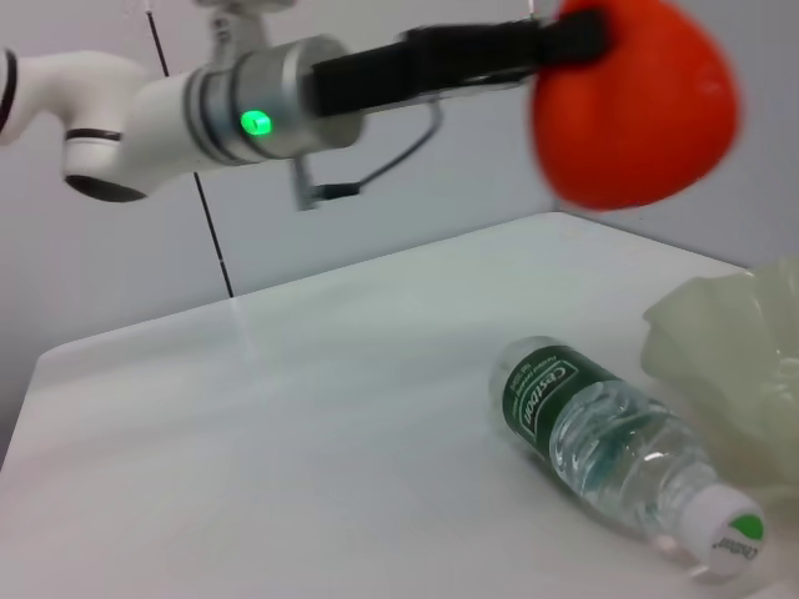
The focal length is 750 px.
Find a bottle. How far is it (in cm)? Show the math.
Location: (614, 443)
Endpoints: (587, 503), (667, 411)
Size in the image = √((667 - 587)² + (503 - 411)²) = 122 px
True size ≈ 5.8 cm
Depth = focal length · true size / size in the image = 750 · 5.8 / 122 = 35.7 cm
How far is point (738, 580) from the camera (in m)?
0.320
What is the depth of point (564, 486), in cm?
40.2
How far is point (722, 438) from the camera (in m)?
0.411
